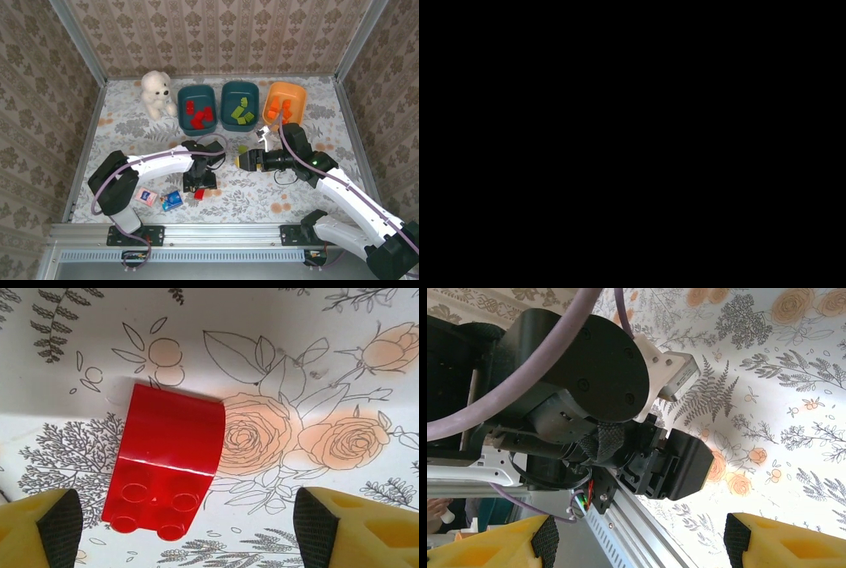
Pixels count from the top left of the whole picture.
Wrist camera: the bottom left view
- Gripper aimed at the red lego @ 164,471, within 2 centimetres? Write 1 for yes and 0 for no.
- 1
